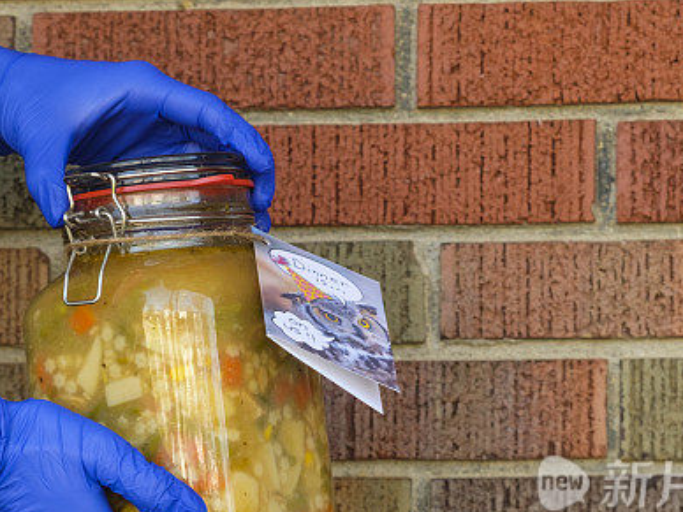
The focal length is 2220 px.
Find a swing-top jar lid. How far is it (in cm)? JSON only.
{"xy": [157, 175], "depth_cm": 104.2}
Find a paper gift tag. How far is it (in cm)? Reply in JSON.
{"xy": [326, 319], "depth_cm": 102.7}
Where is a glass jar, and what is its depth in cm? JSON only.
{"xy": [187, 372], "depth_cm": 102.7}
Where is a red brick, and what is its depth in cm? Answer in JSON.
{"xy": [627, 287], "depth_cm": 129.6}
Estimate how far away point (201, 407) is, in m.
1.028
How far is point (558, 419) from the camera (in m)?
1.304
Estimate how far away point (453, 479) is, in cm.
131.3
